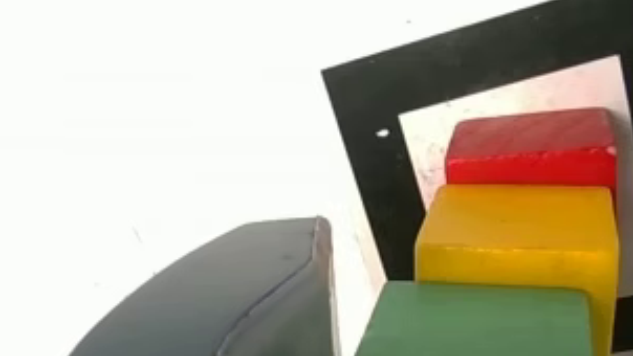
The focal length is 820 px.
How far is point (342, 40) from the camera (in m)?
0.231
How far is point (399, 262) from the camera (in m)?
0.256
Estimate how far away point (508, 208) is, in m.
0.182
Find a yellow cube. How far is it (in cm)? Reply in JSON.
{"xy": [518, 237], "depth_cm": 16.7}
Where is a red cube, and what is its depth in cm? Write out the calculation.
Location: (564, 145)
Opposite edges: (447, 152), (615, 152)
Apparent span = 615 - 447 = 168 px
Physical span ≈ 4.0 cm
Distance from the camera = focal length × physical span / apparent span = 820 × 4.0 / 168 = 19.5 cm
